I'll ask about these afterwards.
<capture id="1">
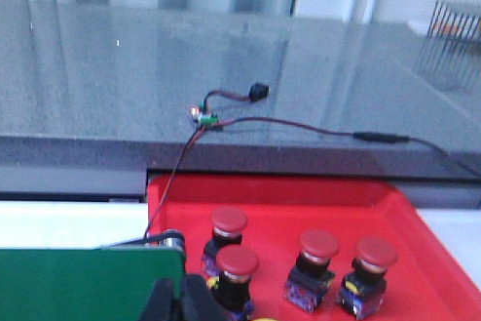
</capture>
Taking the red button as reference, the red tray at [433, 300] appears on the right side in the photo.
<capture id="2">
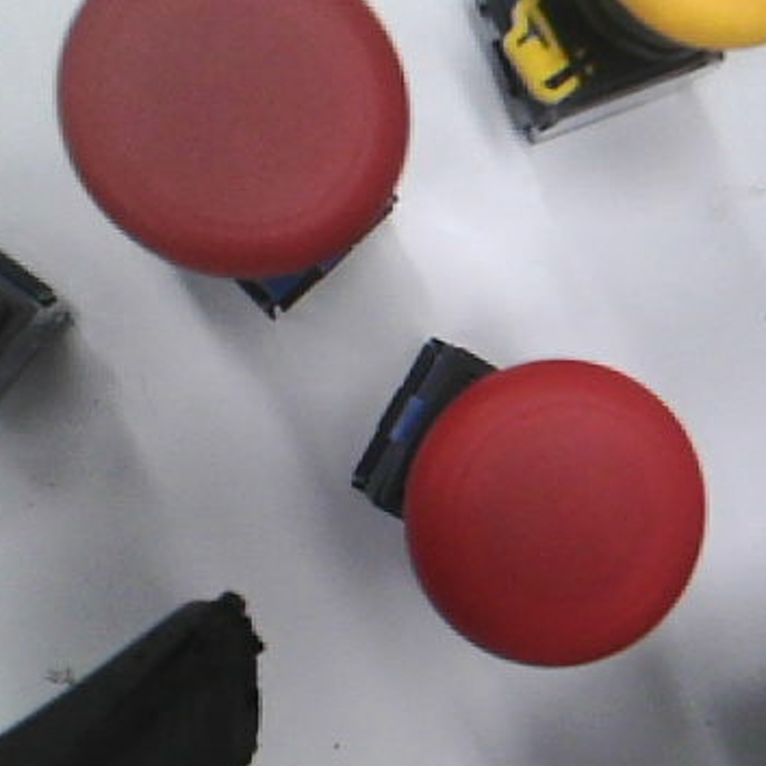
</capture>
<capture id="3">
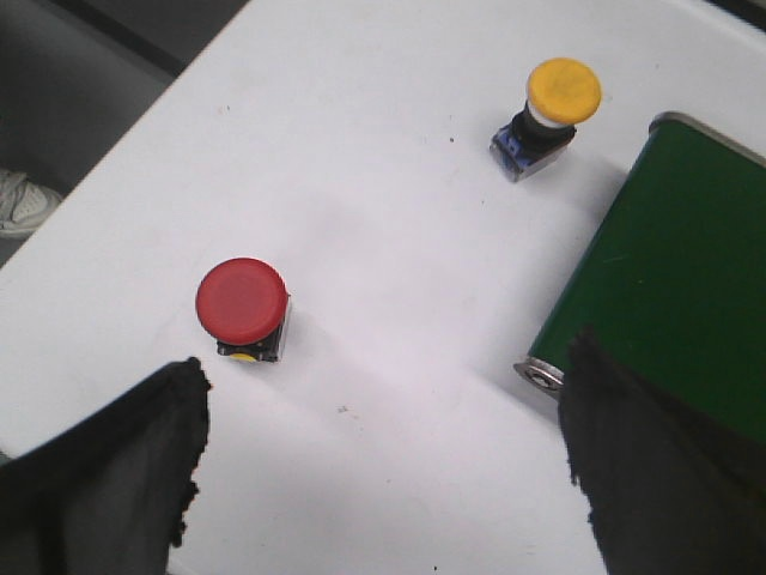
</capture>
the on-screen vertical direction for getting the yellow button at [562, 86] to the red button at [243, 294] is down
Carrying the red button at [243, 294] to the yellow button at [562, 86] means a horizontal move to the right in the frame.
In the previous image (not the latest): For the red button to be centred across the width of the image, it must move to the left.
